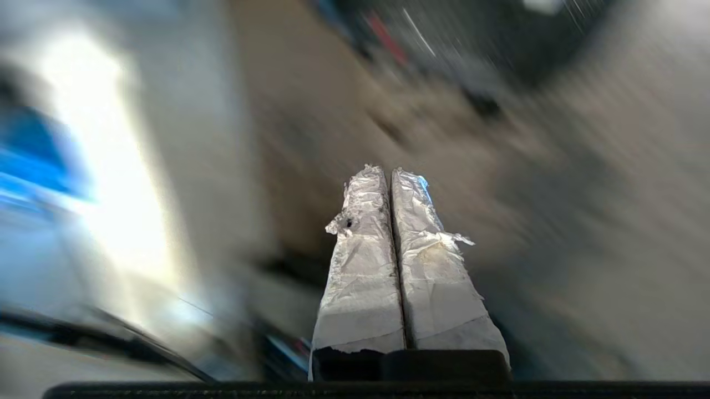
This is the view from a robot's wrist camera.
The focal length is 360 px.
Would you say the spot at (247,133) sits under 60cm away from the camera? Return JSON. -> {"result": false}
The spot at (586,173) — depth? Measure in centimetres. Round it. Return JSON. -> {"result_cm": 45}
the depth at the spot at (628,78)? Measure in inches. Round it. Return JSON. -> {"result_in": 15}
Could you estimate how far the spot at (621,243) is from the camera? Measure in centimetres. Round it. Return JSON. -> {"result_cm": 45}
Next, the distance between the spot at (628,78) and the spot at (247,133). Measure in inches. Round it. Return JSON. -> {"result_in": 28}
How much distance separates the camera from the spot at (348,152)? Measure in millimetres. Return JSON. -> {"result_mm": 666}
